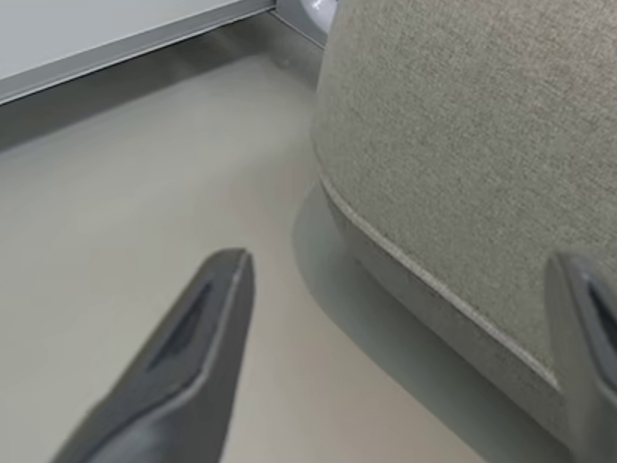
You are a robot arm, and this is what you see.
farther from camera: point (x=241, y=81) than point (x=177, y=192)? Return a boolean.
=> True
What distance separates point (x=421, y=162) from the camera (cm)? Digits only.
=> 37.0
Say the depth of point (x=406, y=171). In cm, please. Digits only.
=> 38.2
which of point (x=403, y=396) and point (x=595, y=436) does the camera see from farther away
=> point (x=403, y=396)
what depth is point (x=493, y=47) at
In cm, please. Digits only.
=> 31.5
